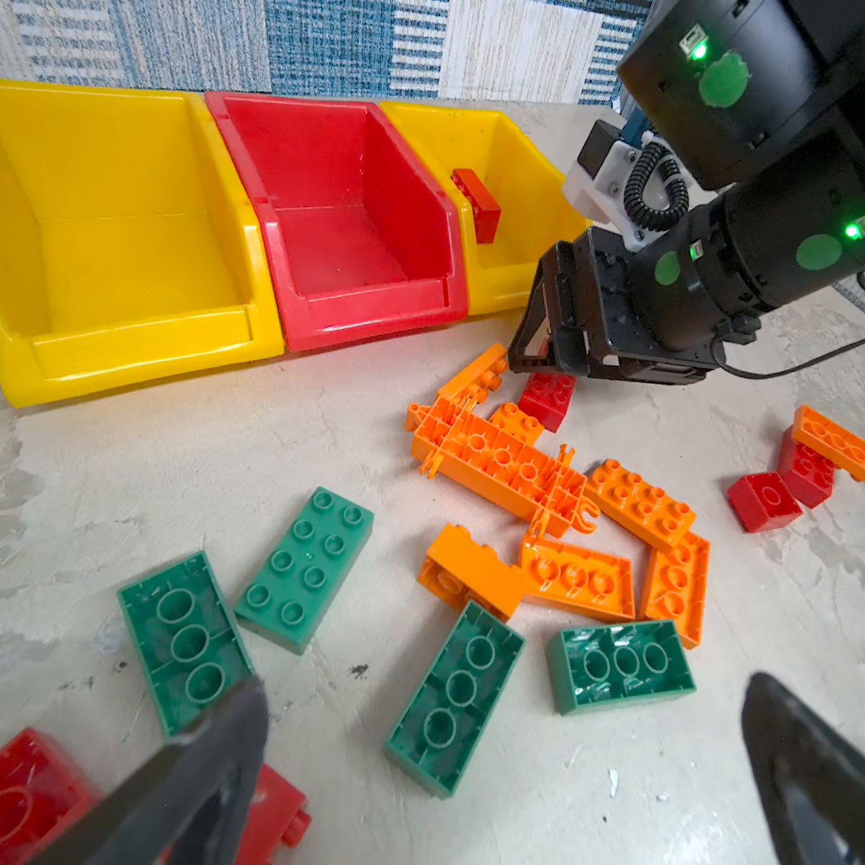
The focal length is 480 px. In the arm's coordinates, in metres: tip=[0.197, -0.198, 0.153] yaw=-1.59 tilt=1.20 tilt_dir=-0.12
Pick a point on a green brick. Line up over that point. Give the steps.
Green brick: pixel (437, 734)
Where the gripper would land: (410, 786)
Error right in the image ≈ 0.009 m
Error up in the image ≈ 0.016 m
Image right, in the arm's axes = (cos(yaw), sin(yaw)) = (cos(-1.59), sin(-1.59)) = (-0.019, -1.000)
Image up, in the arm's axes = (-sin(yaw), cos(yaw)) = (1.000, -0.019)
Move = error right * image right + error up * image up = 0.009 * (-0.019, -1.000) + 0.016 * (1.000, -0.019) = (0.016, -0.009) m
Target = tip + move = (0.197, -0.198) + (0.016, -0.009) = (0.213, -0.207) m
Distance to move = sqrt(0.016^2 + (-0.009)^2) = 0.018 m
Lined up before the move (within 0.02 m)? 0.018 < 0.02, so yes
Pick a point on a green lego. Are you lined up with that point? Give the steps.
Green lego: pixel (182, 626)
Where the gripper would land: (410, 786)
Error right in the image ≈ -0.097 m
Error up in the image ≈ 0.046 m
Image right, in the arm's axes = (cos(yaw), sin(yaw)) = (cos(-1.59), sin(-1.59)) = (-0.019, -1.000)
Image up, in the arm's axes = (-sin(yaw), cos(yaw)) = (1.000, -0.019)
Move = error right * image right + error up * image up = -0.097 * (-0.019, -1.000) + 0.046 * (1.000, -0.019) = (0.048, 0.096) m
Target = tip + move = (0.197, -0.198) + (0.048, 0.096) = (0.245, -0.102) m
Distance to move = sqrt(0.048^2 + 0.096^2) = 0.107 m
Lined up (within 0.02 m)? 0.107 >= 0.02, so no
